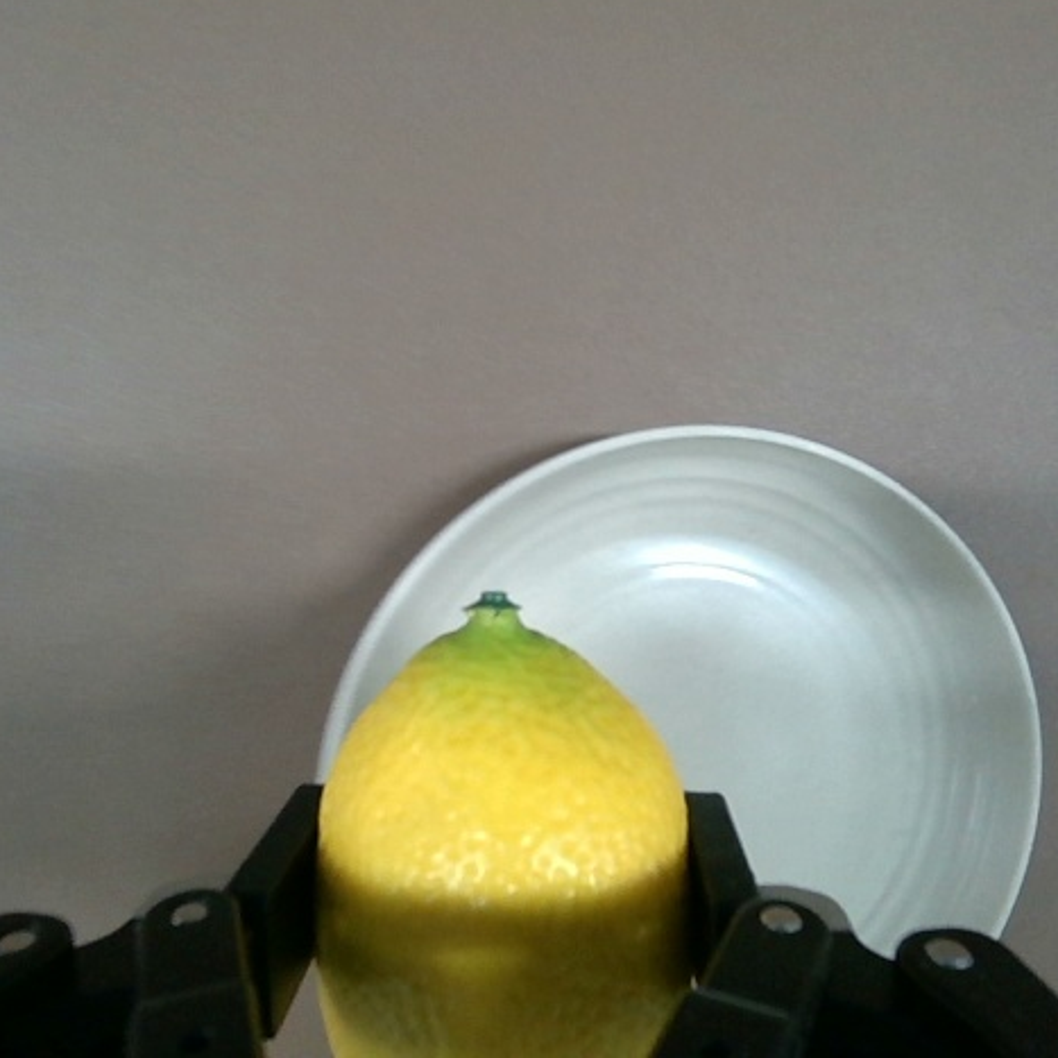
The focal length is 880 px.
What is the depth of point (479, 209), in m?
0.239
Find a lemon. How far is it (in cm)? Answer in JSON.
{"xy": [506, 821], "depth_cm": 11.3}
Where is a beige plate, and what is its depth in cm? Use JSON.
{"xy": [852, 653], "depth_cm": 25.1}
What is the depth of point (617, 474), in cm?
23.1
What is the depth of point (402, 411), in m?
0.239
